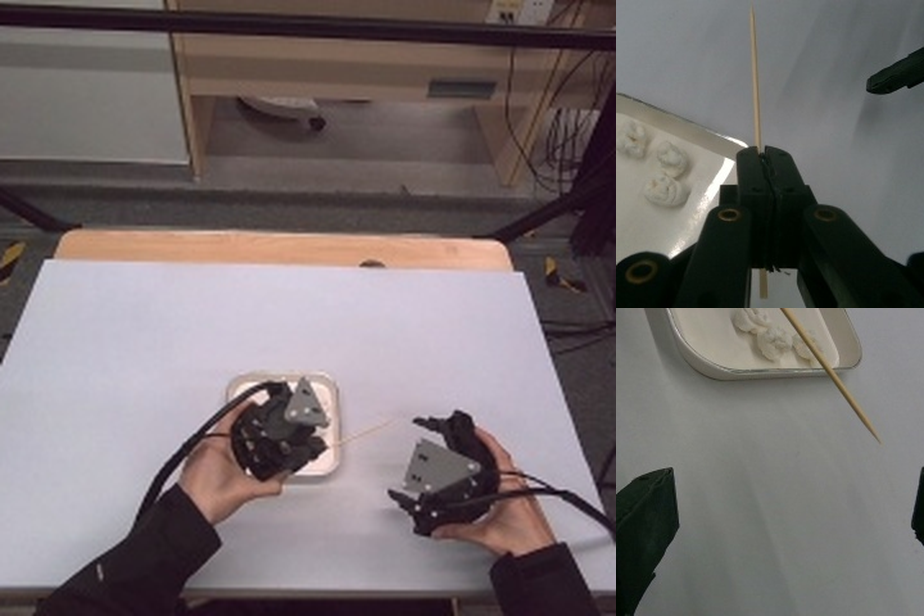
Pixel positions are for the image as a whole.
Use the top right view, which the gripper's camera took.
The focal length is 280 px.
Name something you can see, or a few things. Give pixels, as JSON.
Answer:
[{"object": "thin wooden skewer", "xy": [756, 77]}]

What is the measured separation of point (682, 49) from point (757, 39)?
0.063 m

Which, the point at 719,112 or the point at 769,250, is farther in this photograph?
the point at 719,112

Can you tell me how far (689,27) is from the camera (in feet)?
0.747

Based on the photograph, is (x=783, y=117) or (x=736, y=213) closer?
(x=736, y=213)

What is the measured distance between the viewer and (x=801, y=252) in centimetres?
8.0

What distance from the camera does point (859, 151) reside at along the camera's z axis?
0.650ft

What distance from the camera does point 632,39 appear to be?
0.220 meters

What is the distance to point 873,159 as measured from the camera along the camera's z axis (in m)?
0.197

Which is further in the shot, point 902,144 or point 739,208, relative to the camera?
point 902,144

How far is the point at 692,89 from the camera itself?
0.677ft

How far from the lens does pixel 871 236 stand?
0.585 ft

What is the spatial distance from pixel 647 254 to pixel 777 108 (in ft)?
0.525

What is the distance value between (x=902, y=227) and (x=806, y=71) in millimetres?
127

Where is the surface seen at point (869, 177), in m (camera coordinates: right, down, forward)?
(0.064, 0.016, 0.192)

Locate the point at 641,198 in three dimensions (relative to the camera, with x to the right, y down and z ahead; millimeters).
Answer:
(-84, 29, 172)

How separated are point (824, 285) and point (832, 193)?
0.396ft

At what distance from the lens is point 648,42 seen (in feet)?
0.720
